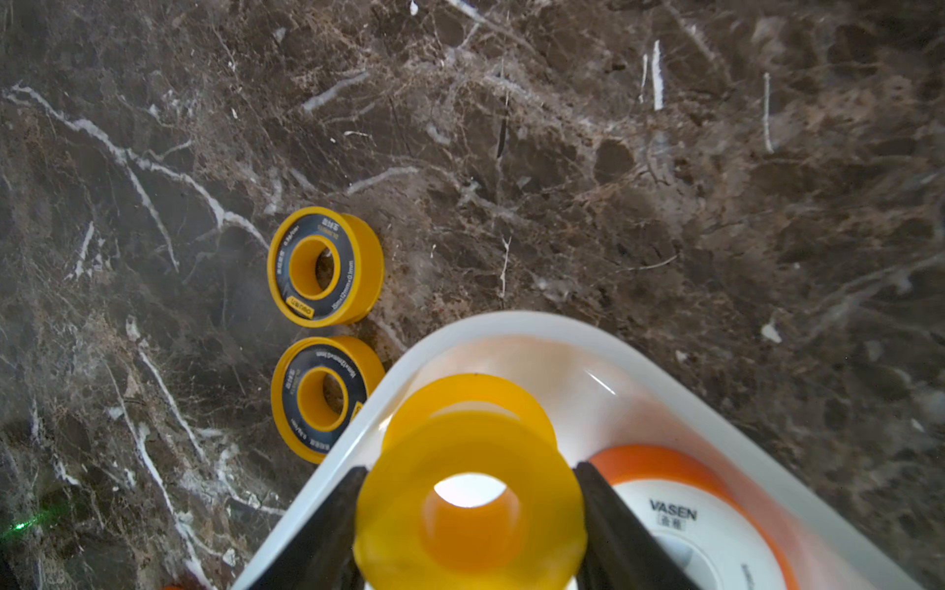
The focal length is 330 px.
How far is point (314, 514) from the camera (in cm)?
7.2
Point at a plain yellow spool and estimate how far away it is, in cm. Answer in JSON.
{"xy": [398, 516], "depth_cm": 7.4}
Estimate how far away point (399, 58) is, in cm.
16.7
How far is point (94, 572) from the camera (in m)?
0.23
